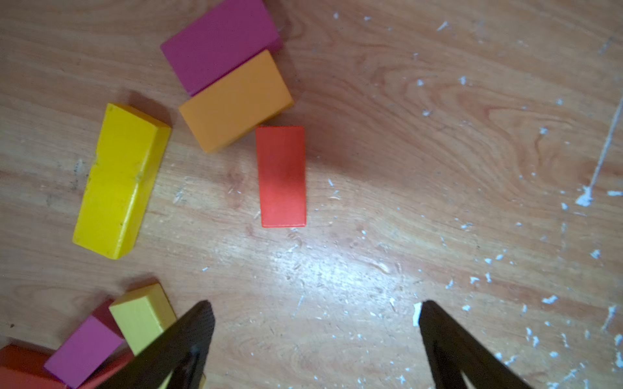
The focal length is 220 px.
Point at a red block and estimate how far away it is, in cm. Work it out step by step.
Position in the image: (281, 176)
Endpoints: (279, 126), (283, 227)
Size in pixels = sqrt((283 - 279)^2 + (227 - 126)^2) = 101 px
Real size: about 5.8 cm
Distance from the camera = focal length * real size / size in pixels = 220 * 5.8 / 101 = 12.6 cm
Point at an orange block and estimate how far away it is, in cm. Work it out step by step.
Position in the image: (235, 100)
Endpoints: (191, 131), (281, 76)
Size in pixels = sqrt((281 - 191)^2 + (131 - 76)^2) = 105 px
Real size: about 6.0 cm
Distance from the camera = focal length * real size / size in pixels = 220 * 6.0 / 105 = 12.6 cm
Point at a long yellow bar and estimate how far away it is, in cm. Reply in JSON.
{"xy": [119, 181], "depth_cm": 13.3}
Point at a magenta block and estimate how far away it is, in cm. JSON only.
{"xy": [219, 43], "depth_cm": 11.8}
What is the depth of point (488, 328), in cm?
17.2
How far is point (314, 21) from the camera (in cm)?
12.9
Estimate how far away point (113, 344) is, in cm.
15.7
